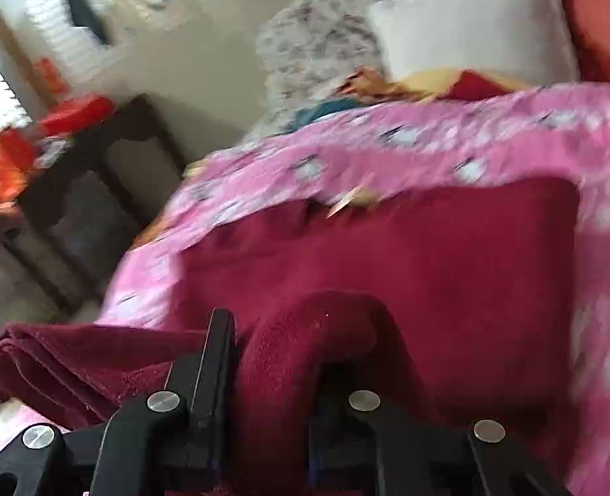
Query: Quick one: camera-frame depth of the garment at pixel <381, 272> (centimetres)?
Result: 27.1 centimetres
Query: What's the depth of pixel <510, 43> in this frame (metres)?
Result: 0.572 metres
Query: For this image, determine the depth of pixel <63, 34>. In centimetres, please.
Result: 171.6 centimetres
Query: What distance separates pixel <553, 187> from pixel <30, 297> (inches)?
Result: 102.1 inches
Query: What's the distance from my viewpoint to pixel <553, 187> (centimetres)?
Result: 22.1 centimetres
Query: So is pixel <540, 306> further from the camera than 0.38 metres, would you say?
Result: no
